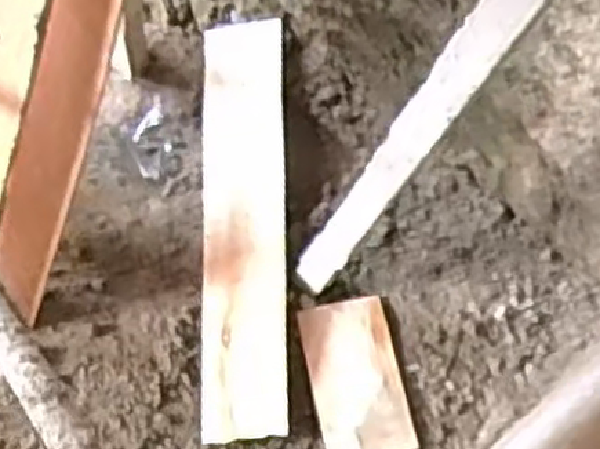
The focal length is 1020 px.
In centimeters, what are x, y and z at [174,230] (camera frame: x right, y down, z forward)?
(-15.2, 0.8, 122.9)

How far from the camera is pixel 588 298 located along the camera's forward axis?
1.161 meters

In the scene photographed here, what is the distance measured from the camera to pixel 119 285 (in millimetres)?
1220

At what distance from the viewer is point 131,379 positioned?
1.162 m

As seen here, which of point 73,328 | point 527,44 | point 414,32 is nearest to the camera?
point 527,44

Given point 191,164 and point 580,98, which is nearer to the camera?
point 580,98

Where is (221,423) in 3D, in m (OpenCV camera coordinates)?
(-0.089, 0.225, 1.148)

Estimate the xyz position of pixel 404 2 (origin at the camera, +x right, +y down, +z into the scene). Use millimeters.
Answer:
(107, -226, 1043)

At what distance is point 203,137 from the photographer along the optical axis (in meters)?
1.269

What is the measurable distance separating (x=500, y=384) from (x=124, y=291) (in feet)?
1.479

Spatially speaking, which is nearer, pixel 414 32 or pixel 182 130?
pixel 414 32

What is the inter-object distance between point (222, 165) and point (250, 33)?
173 millimetres

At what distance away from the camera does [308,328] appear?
3.876 ft

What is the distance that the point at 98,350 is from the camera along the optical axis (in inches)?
46.66

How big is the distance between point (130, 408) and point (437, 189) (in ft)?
1.467

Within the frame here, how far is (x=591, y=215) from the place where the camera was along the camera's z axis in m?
1.072

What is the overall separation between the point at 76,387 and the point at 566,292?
569mm

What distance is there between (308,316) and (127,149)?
12.50 inches

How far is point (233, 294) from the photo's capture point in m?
1.190

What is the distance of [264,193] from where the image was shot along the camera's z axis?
1213 mm

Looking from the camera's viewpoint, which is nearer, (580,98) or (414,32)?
(580,98)

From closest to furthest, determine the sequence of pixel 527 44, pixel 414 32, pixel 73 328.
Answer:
pixel 527 44 < pixel 414 32 < pixel 73 328

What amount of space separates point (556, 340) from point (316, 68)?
0.445 m
